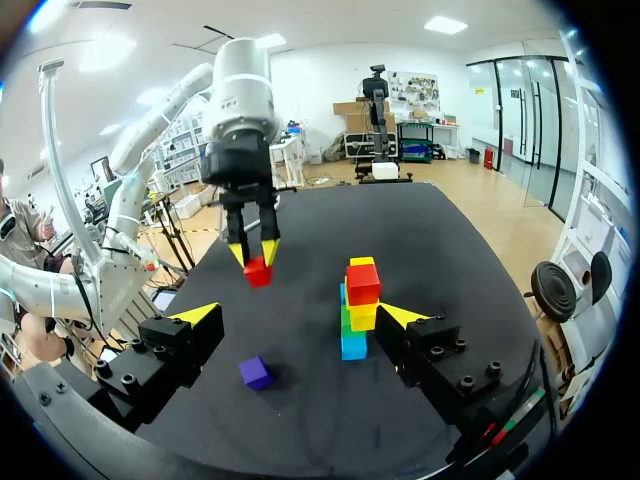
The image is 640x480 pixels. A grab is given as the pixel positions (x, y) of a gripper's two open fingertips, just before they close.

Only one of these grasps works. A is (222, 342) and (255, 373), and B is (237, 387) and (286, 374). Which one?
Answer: B

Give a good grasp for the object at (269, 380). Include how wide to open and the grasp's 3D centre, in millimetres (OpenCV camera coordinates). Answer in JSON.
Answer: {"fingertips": [[241, 383], [277, 368]], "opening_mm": 53, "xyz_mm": [-59, 181, 217]}

